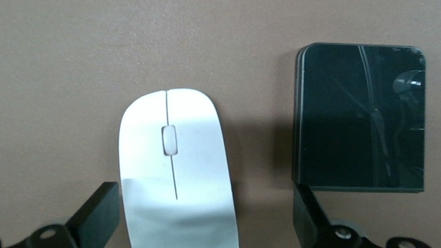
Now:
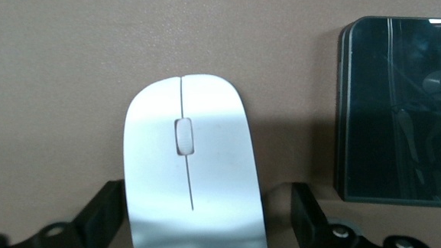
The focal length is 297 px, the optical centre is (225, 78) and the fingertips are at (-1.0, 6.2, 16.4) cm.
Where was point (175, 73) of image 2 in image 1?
[161, 87]
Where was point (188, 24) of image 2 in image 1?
[172, 46]
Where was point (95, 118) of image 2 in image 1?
[93, 125]
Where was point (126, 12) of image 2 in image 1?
[118, 35]
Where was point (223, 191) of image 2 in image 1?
[200, 183]
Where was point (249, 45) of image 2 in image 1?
[223, 63]
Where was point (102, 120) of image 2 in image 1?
[98, 127]
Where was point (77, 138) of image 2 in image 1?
[76, 143]
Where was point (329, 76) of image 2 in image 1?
[288, 89]
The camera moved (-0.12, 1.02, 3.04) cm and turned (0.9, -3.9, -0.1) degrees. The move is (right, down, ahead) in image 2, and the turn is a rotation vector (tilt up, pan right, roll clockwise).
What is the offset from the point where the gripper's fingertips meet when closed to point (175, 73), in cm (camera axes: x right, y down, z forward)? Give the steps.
Same point in image 1: (161, 87)
Lens distortion: small
With the camera's turn undone = (161, 87) rotated by (-0.9, 3.9, 0.1) degrees = (182, 91)
Shift in y = 91 − 73 = 18 px
Pixels from centre = 91 − 78 = 13 px
Depth = (focal length × move down − pixels from centre × move ahead) ÷ shift = (297 × 1.02 − 13 × 3.04) ÷ 18 = (302.94 − 39.52) ÷ 18 = 263.42 ÷ 18 = 14.6 cm
Right of the camera = (x − centre x) × depth ÷ focal length = (175 − 225) × 14.6 ÷ 297 = -2.5 cm
Down from the camera = (y − centre y) × depth ÷ focal length = (73 − 78) × 14.6 ÷ 297 = -0.2 cm
Offset = (right, down, depth) − fingertips = (-2.5, -0.2, 14.6) − (-1.0, 6.2, 16.4) = (-1.5, -6.4, -1.8) cm
Would closing now pinch that exact spot? no
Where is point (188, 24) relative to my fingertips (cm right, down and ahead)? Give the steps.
Same point in image 1: (172, 46)
Lens distortion: small
With the camera's turn undone = (172, 46) rotated by (-0.9, 3.9, 0.1) degrees = (193, 51)
Shift in y = 51 − 24 = 27 px
Pixels from centre = 51 − 78 = -27 px
Depth = (focal length × move down − pixels from centre × move ahead) ÷ shift = (297 × 1.02 − (-27) × 3.04) ÷ 27 = (302.94 − (-82.08)) ÷ 27 = 385.02 ÷ 27 = 14.3 cm
Right of the camera = (x − centre x) × depth ÷ focal length = (188 − 225) × 14.3 ÷ 297 = -1.8 cm
Down from the camera = (y − centre y) × depth ÷ focal length = (24 − 78) × 14.3 ÷ 297 = -2.6 cm
Offset = (right, down, depth) − fingertips = (-1.8, -2.6, 14.3) − (-1.0, 6.2, 16.4) = (-0.8, -8.8, -2.1) cm
Would closing now pinch that exact spot? no
